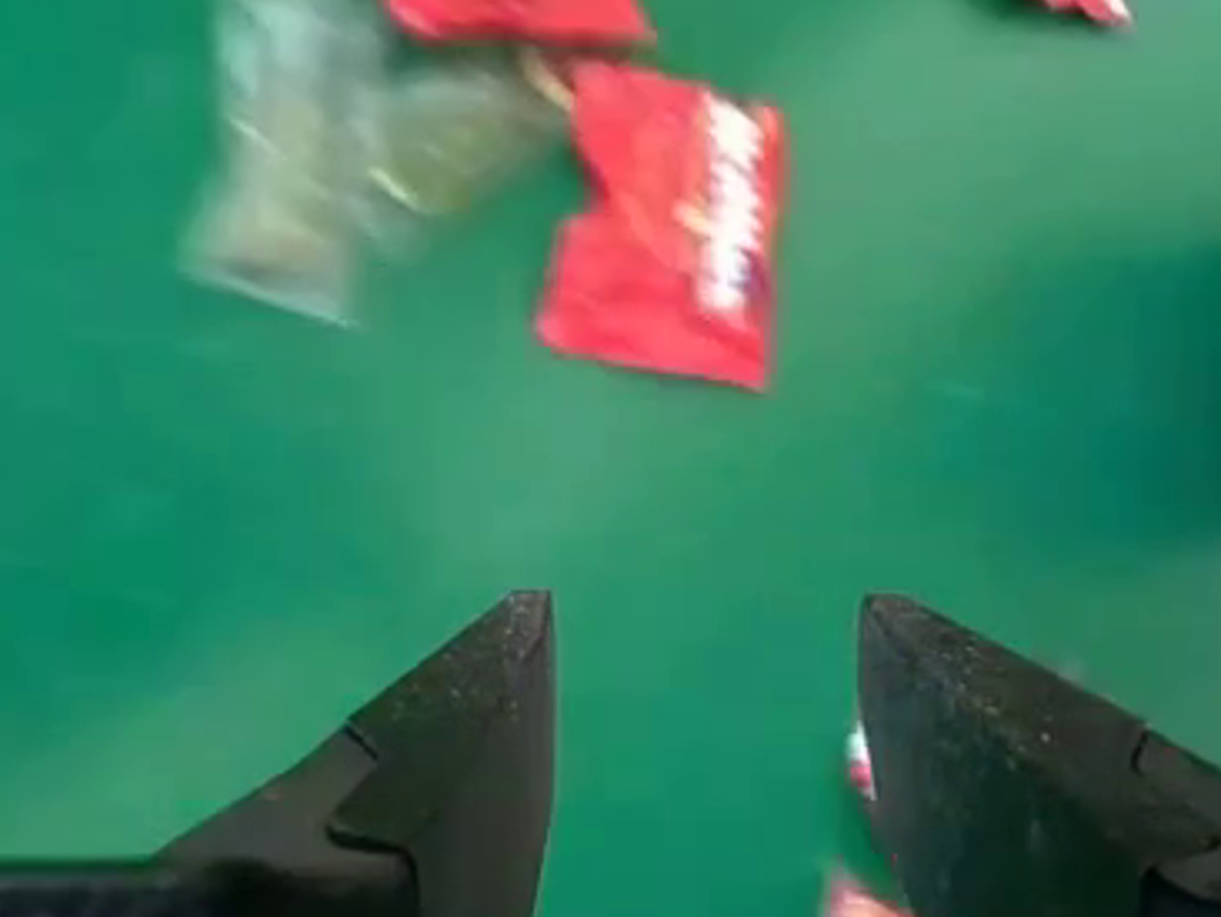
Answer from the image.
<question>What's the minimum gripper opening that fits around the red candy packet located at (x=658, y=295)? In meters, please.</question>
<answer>0.055 meters</answer>
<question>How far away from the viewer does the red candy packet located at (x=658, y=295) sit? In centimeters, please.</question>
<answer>29.2 centimeters</answer>
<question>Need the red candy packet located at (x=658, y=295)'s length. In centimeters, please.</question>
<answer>7.8 centimeters</answer>
